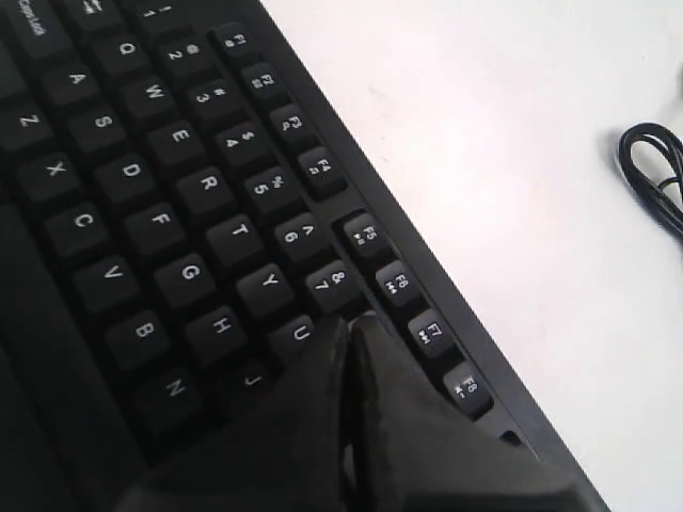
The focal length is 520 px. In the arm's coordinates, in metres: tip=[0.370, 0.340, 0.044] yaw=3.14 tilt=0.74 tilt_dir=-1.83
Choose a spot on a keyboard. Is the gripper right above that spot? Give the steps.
Keyboard: pixel (195, 210)
Going straight down, the gripper lands at: (314, 391)
Error right in the picture ≈ -0.039 m
Error up in the picture ≈ 0.053 m
Picture right, in the arm's axes = (cos(yaw), sin(yaw)) = (cos(3.14), sin(3.14)) = (-1.000, 0.002)
Picture up, in the arm's axes = (-sin(yaw), cos(yaw)) = (-0.002, -1.000)
Move = error right × picture right + error up × picture up = -0.039 × (-1.000, 0.002) + 0.053 × (-0.002, -1.000) = (0.039, -0.053) m
Target = tip + move = (0.370, 0.340) + (0.039, -0.053) = (0.409, 0.287) m
Length of the move = √(0.039² + (-0.053)²) = 0.066 m
Lined up (within 0.02 m)? 0.066 ≥ 0.02, so no
